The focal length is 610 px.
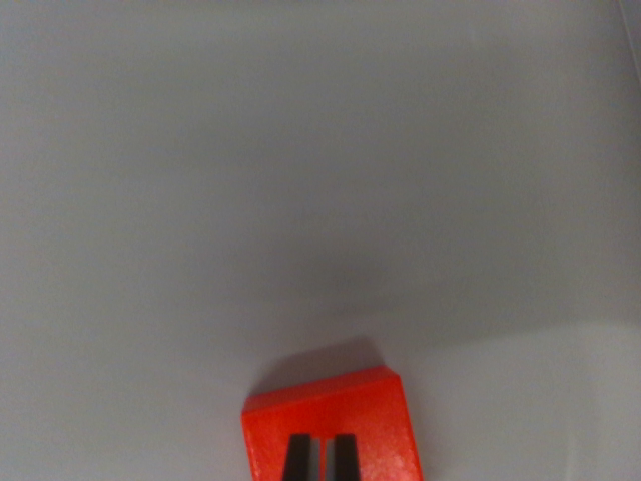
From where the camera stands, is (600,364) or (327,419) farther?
(600,364)

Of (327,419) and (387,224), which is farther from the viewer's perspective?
(387,224)

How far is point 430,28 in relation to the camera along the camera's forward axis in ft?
0.626

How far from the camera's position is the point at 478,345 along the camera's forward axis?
0.620ft

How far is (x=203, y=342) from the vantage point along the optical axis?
18.1 cm

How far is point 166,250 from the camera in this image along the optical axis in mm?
181

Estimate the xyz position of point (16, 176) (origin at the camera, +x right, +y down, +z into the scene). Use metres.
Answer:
(-0.089, -0.020, 0.178)

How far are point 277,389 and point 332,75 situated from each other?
0.316 ft

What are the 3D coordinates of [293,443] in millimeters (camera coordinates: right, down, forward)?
(-7, 45, 140)

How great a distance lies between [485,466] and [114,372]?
0.114 metres

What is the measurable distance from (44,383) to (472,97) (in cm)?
15.3

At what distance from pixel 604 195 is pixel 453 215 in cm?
4.9

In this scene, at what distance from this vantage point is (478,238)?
190 millimetres

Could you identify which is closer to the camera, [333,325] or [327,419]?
[327,419]

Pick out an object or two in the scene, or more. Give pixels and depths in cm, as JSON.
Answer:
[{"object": "red block", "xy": [331, 426], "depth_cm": 16.3}]

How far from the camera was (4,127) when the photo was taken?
0.583 ft

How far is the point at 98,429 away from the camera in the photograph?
0.177 metres

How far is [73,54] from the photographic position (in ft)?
0.592
